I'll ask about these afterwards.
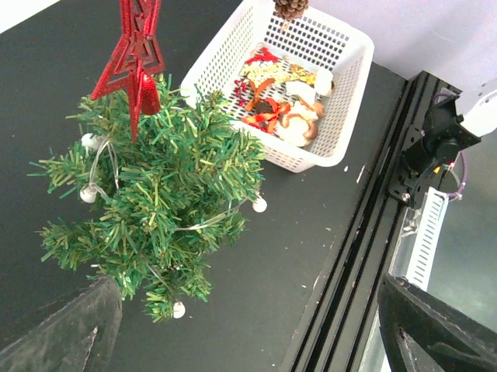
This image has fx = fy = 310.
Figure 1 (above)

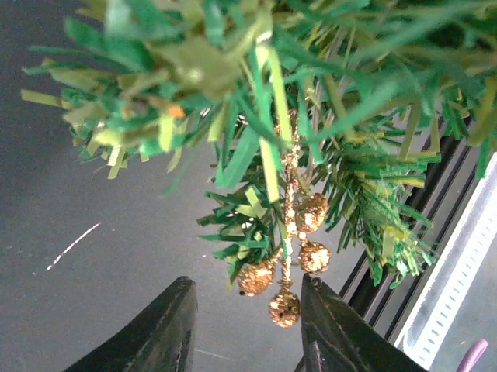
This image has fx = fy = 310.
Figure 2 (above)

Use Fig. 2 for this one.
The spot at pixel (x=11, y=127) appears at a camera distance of 180 millimeters.
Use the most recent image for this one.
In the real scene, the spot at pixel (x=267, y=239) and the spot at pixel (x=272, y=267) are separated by 7 millimeters, point to point.
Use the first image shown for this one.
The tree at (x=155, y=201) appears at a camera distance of 214 millimeters.
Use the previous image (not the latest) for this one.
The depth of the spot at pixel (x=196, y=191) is 277 millimeters.
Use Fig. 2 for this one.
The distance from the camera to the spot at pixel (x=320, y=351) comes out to 78 millimeters.
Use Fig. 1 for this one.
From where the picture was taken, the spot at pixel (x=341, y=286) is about 473 millimeters away.
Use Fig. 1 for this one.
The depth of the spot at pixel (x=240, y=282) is 441 millimeters.
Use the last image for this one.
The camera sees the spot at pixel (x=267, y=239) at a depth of 75 millimeters.
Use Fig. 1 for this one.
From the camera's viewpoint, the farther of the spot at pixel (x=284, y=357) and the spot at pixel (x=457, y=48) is the spot at pixel (x=457, y=48).
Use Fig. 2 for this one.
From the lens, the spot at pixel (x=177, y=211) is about 223 millimeters away.
